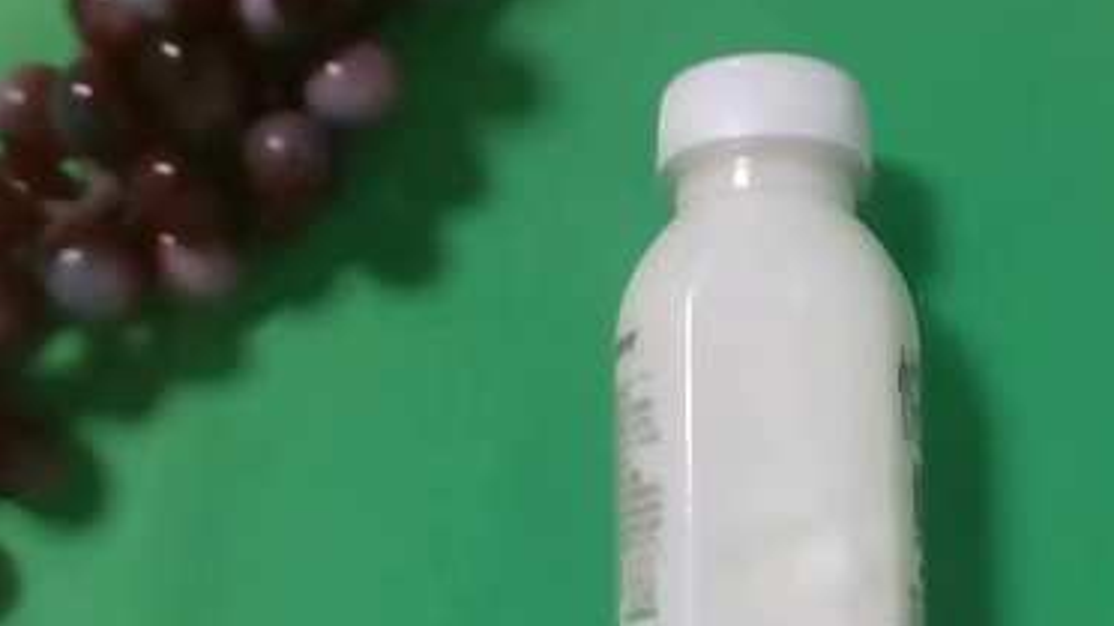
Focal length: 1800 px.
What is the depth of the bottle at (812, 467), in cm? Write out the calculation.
True size ≈ 5.4 cm
Endpoints: (617, 471), (919, 465)
Size in pixels = √((919 − 617)² + (471 − 465)²) = 302 px
Distance from the camera = focal length × true size ÷ size in pixels = 1800 × 5.4 ÷ 302 = 32.2 cm
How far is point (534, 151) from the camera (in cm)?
37.2
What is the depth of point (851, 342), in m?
0.316
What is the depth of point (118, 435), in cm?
36.2
